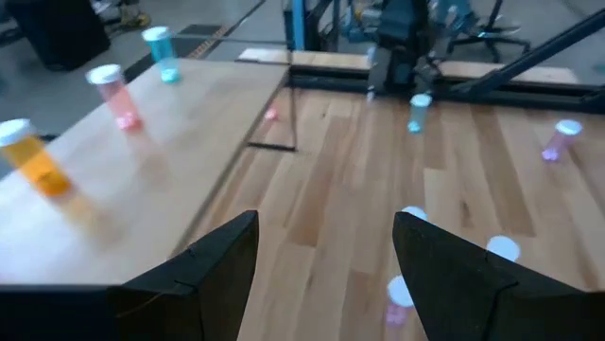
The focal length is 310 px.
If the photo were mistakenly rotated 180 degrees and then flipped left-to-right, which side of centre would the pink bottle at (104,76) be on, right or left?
left

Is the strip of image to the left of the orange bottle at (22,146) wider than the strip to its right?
no

